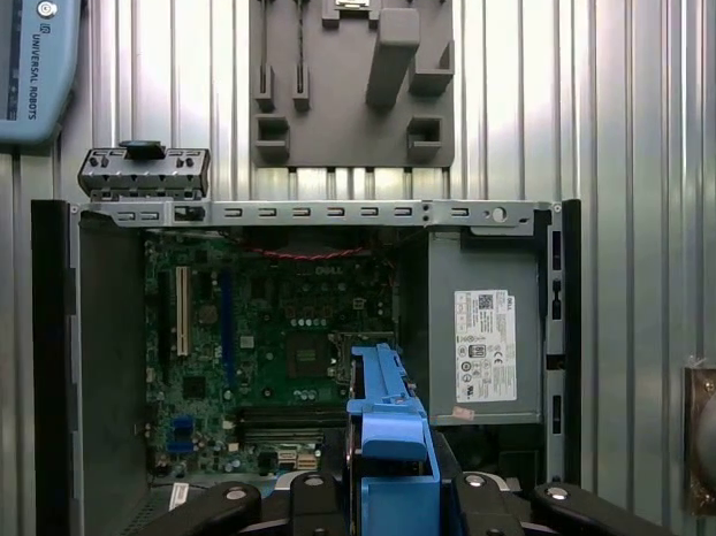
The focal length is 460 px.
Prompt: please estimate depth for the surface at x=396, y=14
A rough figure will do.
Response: 0.33 metres.

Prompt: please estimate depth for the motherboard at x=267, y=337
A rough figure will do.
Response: 0.45 metres.

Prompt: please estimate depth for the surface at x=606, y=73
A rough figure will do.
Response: 0.49 metres.

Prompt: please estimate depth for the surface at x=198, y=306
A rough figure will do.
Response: 0.44 metres.

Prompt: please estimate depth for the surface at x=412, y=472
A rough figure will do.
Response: 0.12 metres.

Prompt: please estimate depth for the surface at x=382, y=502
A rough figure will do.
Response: 0.11 metres.

